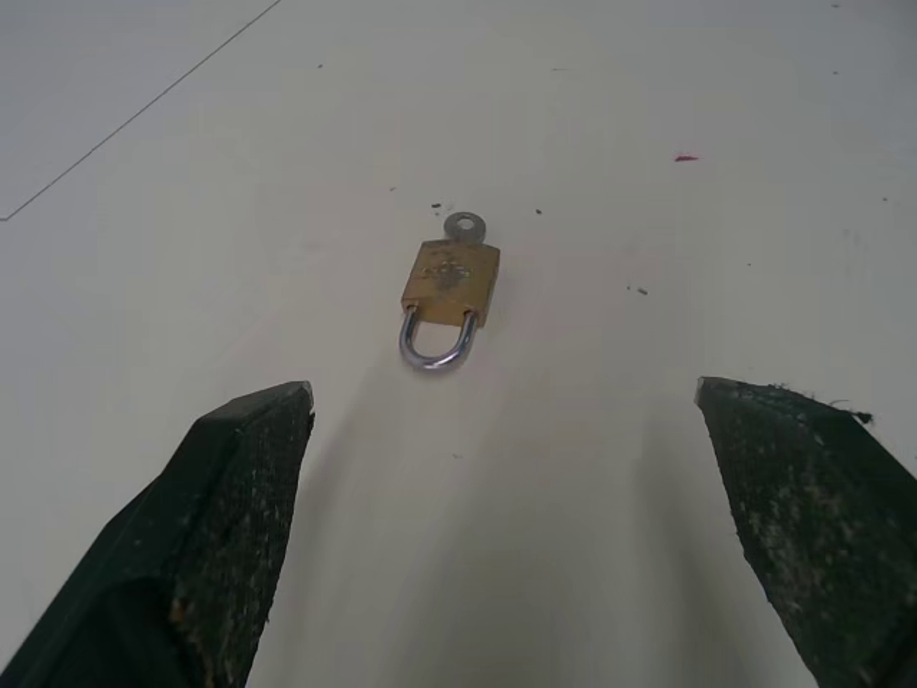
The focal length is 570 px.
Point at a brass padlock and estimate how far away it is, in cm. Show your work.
Position in the image: (453, 273)
Edge pixels: (408, 282), (489, 301)
Size in pixels = sqrt((489 - 408)**2 + (301 - 282)**2) = 83 px
Actual size ~ 2.3 cm
Depth = focal length * actual size / size in pixels = 570 * 2.3 / 83 = 15.8 cm
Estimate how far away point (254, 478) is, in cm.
7.6
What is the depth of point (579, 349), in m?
0.147
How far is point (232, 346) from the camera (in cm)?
16.1
